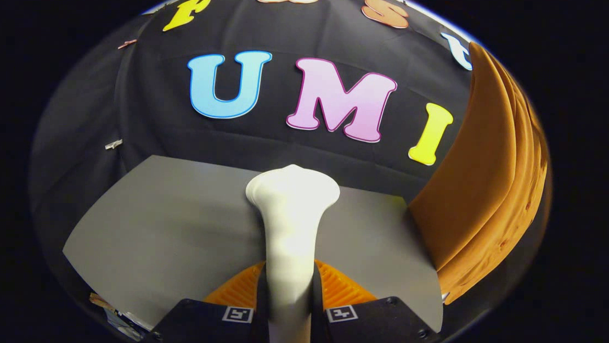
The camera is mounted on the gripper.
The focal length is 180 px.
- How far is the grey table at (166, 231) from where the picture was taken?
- Roughly 14.5 centimeters from the viewpoint.
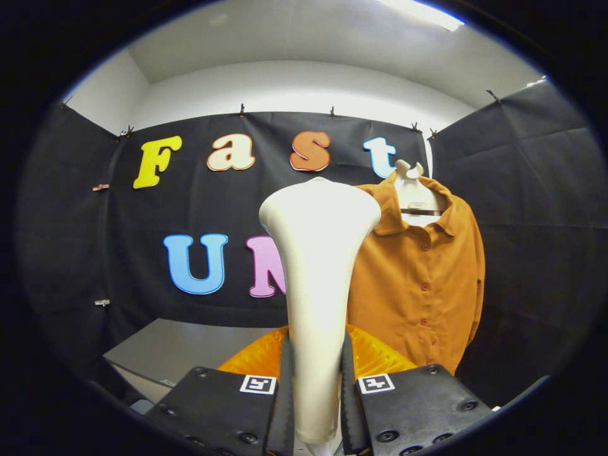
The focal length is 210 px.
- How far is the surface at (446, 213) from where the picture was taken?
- Roughly 37.9 centimeters from the viewpoint.
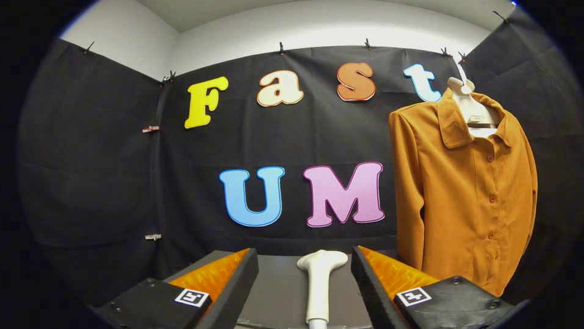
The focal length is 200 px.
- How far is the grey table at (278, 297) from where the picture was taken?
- Roughly 28.5 centimeters from the viewpoint.
